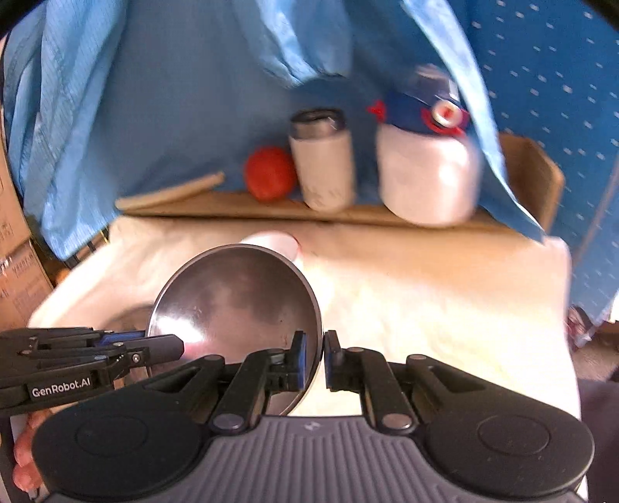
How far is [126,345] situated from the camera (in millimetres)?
138

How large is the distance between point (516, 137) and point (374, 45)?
0.714 feet

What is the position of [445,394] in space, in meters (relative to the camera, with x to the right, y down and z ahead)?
(0.034, 0.032, 0.062)

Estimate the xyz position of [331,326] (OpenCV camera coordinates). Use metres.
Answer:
(0.019, 0.059, 0.290)

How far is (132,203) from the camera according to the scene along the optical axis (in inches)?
17.26

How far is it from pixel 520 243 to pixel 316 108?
0.885 ft

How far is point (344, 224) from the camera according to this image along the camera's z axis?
37.3 cm

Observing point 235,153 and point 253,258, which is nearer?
point 253,258

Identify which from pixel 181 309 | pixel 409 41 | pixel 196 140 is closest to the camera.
pixel 181 309

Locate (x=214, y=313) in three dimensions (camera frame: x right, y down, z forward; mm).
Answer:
(-66, 30, 182)

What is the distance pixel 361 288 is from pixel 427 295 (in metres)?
0.076

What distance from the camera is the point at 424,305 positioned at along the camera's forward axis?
289 mm

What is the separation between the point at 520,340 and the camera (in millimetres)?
229

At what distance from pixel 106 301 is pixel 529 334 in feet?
1.855

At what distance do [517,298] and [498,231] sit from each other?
7.6 cm

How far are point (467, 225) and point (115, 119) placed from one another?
553 mm

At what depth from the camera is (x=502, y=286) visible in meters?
0.263

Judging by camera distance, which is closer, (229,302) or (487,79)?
(229,302)

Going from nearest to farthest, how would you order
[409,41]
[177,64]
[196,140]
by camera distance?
[409,41], [177,64], [196,140]

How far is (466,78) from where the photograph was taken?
0.612ft

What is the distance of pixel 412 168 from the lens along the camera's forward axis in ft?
0.801

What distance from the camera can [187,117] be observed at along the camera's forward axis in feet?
1.189

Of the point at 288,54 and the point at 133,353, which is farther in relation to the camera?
the point at 288,54
